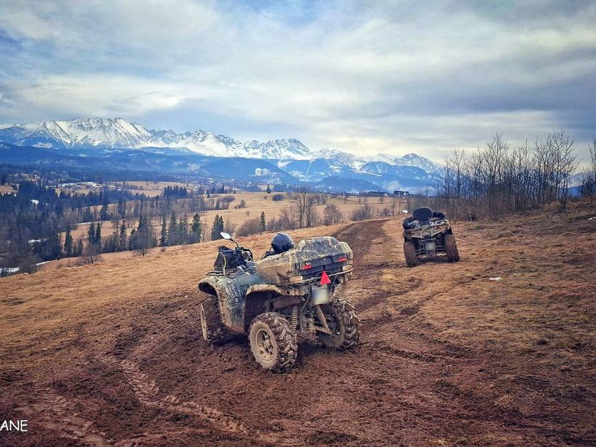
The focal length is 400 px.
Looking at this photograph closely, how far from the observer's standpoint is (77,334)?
36.5 ft

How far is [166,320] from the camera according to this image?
39.0 ft

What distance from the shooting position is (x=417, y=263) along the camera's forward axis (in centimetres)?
1753

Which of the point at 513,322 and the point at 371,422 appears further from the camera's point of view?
the point at 513,322

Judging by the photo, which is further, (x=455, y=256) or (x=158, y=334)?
(x=455, y=256)

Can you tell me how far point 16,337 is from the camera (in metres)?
11.1

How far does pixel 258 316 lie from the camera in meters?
7.70

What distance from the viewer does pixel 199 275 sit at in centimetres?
1939

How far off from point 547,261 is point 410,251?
465 centimetres

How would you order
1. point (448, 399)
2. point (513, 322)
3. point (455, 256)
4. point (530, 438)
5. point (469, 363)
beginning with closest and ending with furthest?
point (530, 438), point (448, 399), point (469, 363), point (513, 322), point (455, 256)

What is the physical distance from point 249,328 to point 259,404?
1.89 m

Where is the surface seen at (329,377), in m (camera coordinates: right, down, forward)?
(0.53, 2.72, 7.21)

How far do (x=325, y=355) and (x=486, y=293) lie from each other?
19.2ft

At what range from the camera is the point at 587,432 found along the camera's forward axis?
511 centimetres

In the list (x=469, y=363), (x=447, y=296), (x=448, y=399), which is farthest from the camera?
(x=447, y=296)

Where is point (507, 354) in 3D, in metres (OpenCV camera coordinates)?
(3.70, 2.34, 7.59)

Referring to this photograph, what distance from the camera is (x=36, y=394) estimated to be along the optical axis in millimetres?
7205

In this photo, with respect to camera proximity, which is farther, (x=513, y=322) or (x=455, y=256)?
(x=455, y=256)

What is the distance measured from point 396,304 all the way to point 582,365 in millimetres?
5428

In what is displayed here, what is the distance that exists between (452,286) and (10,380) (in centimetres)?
1208

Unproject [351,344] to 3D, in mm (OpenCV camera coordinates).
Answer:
(1055, 2450, 8295)

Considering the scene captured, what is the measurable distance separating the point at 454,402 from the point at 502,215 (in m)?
29.5

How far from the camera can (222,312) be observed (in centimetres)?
878
